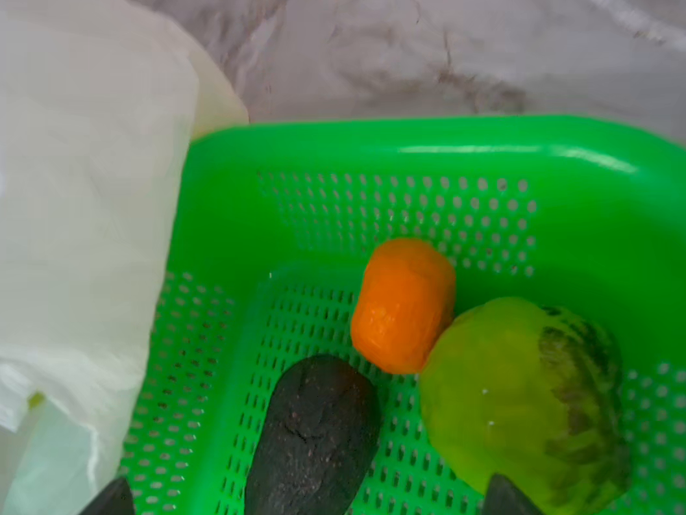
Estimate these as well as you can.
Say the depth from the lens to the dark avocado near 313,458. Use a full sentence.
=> In camera coordinates, the dark avocado near 313,458 has a depth of 0.195 m.
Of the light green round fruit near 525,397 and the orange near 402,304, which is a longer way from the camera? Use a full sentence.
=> Between the orange near 402,304 and the light green round fruit near 525,397, the one that lies farther from the camera is the orange.
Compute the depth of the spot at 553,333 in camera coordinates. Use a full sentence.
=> Seen from the camera, the spot at 553,333 lies at a depth of 0.160 m.
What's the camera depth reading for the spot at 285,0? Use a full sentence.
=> Seen from the camera, the spot at 285,0 lies at a depth of 0.380 m.
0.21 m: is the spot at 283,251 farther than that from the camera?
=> yes
